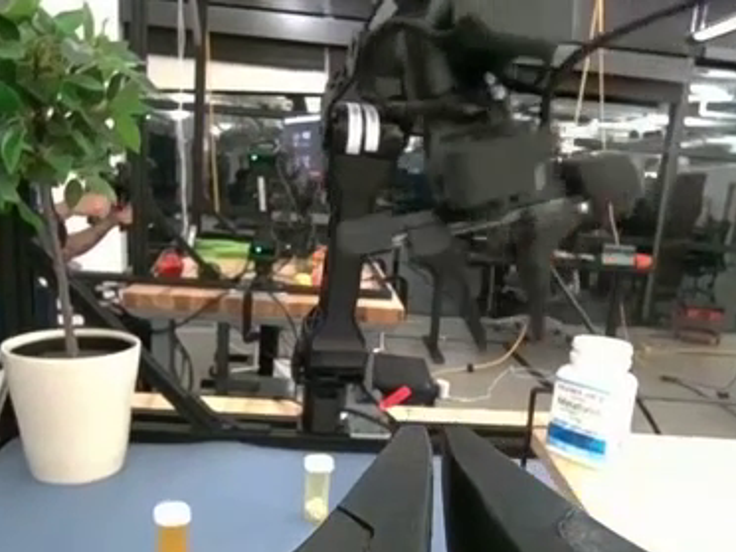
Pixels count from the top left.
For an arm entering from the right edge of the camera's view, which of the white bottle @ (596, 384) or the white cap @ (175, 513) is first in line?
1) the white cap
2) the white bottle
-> 2)
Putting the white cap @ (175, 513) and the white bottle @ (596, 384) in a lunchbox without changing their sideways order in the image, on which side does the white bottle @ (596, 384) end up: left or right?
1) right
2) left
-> 1)
